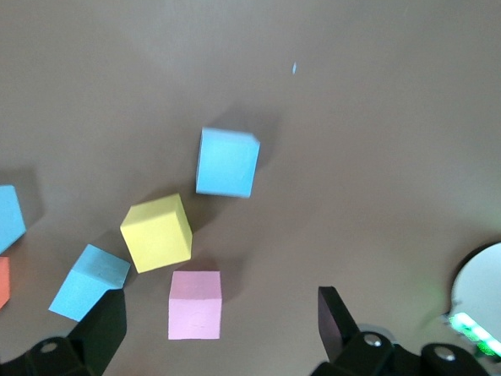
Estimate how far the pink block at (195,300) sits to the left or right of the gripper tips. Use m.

left 0.044

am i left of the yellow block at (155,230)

No

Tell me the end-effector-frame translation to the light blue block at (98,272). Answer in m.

left 0.155, down 0.078, forward 0.206

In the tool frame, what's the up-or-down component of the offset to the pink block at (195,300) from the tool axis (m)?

down 0.113

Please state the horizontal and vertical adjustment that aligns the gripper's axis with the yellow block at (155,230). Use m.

left 0.083, down 0.023

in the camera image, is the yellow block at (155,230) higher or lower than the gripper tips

Higher

